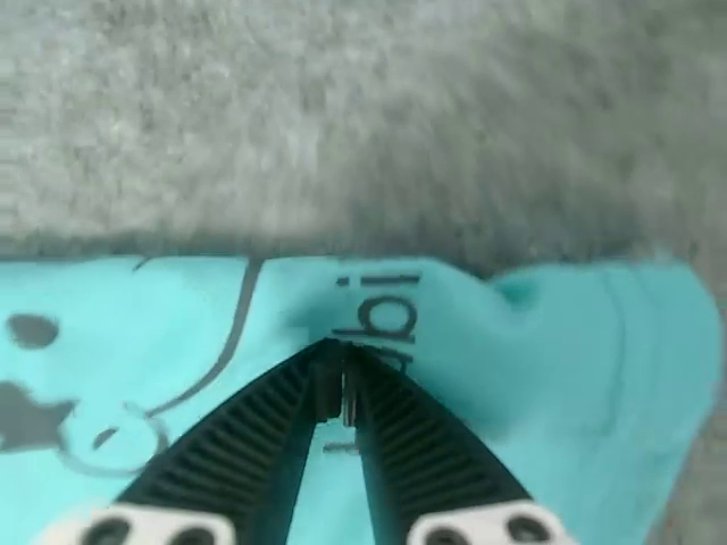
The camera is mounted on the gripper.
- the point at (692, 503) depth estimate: 14 cm
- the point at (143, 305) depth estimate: 12 cm
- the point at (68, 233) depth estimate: 12 cm
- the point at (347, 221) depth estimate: 12 cm
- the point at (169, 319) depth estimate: 12 cm
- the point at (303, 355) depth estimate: 12 cm
